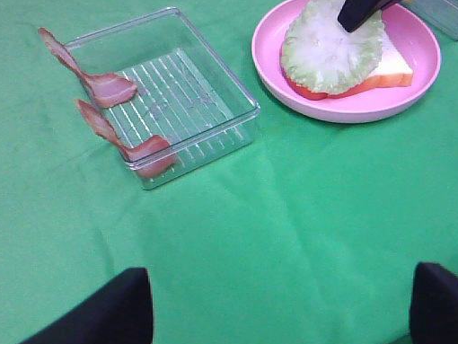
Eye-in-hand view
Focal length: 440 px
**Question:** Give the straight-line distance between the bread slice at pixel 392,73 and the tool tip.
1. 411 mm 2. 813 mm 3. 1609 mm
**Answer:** 1

